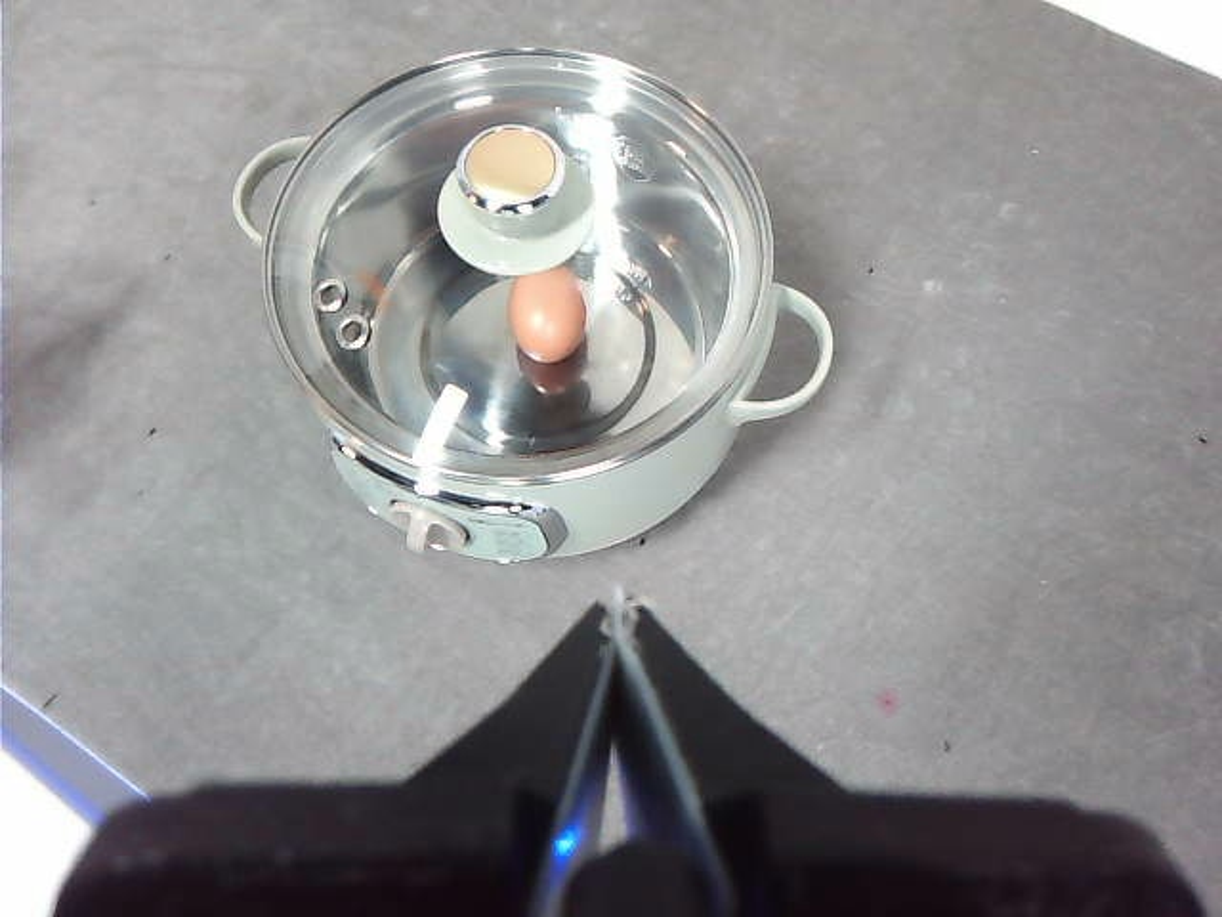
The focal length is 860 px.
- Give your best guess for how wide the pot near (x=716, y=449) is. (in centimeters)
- About 23.2 cm, judging by the image.
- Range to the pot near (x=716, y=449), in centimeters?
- Looks like 43.5 cm.
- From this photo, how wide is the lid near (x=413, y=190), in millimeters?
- Around 236 mm across.
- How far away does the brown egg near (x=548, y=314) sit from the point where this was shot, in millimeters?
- 446 mm.
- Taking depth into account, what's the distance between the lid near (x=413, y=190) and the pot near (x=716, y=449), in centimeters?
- About 21.2 cm.
